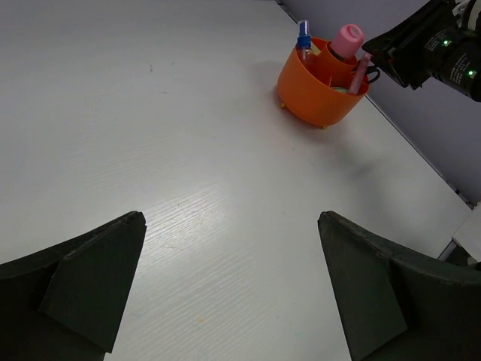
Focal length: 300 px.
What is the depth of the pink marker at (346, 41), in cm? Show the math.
True span: about 4.0 cm
Opposite edges: (337, 34), (358, 50)
Apparent span = sqrt((358 - 337)^2 + (50 - 34)^2) = 26 px
Depth = focal length * true span / apparent span = 300 * 4.0 / 26 = 46.2 cm
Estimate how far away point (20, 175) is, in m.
0.312
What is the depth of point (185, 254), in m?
0.333
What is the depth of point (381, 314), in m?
0.085
